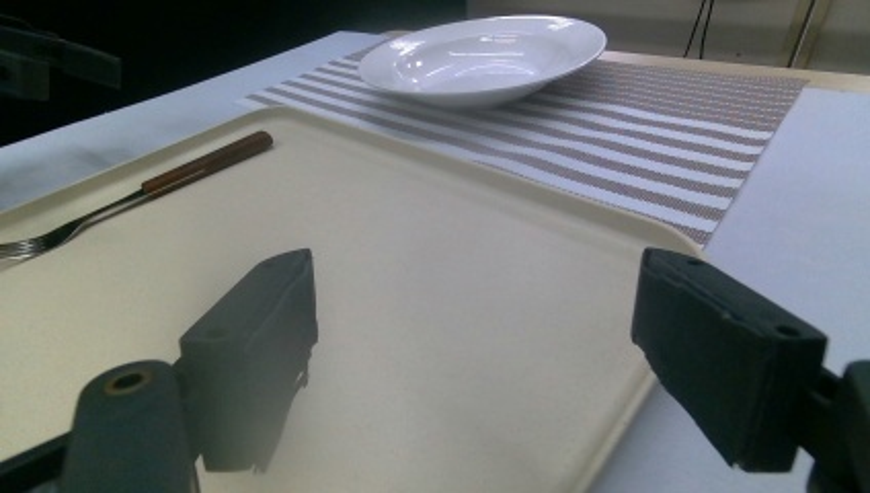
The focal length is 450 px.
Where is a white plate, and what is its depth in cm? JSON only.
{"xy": [468, 64], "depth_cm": 43.6}
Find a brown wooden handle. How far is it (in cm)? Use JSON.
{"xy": [251, 144], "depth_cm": 34.6}
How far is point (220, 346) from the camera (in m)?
0.064
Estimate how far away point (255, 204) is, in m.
0.289
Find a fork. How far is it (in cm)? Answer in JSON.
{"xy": [193, 169], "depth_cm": 32.5}
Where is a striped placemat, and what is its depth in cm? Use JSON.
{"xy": [645, 138], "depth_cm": 29.5}
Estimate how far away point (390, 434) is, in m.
0.153
